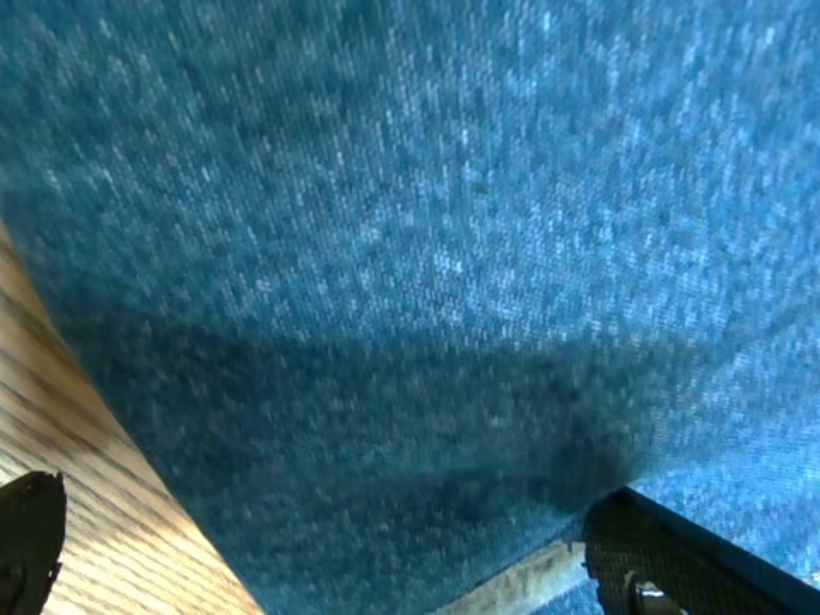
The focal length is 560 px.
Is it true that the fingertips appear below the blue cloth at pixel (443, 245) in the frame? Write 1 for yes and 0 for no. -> 1
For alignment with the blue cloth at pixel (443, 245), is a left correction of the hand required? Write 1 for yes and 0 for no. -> 0
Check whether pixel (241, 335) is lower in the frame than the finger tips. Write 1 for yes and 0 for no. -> 0
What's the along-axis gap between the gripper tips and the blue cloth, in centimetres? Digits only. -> 1.9
